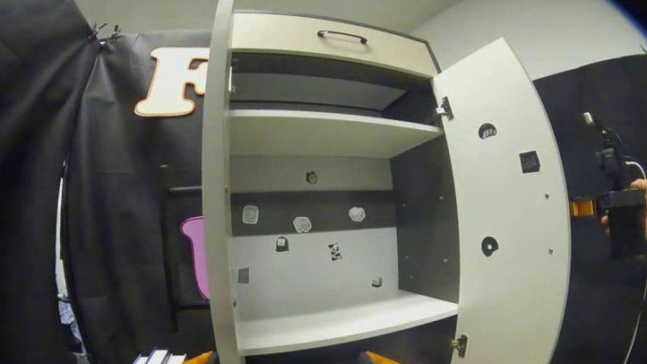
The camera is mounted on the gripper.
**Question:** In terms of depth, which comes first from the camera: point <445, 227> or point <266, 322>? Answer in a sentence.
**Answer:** Point <266, 322> is nearer the lens.

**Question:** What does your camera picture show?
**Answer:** It shows an open, pale cabinet with sticker-like patches inside, set against a mostly black backdrop with large decorative letters to the left.

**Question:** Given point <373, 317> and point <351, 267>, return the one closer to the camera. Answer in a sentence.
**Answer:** Point <373, 317> is nearer.

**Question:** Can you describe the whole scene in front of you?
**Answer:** I see a tall pale cabinet with its door swung open to the right and a closed drawer with a dark handle at the top. Small patches that look like stickers are scattered over the back panel and the inside of the door, and the shelves look empty. Black material covers much of the background, with a white letter F and a purple letter-like shape on the left.

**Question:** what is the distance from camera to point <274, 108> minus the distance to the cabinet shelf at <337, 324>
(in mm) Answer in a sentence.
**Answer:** Point <274, 108> is 284 mm farther back.

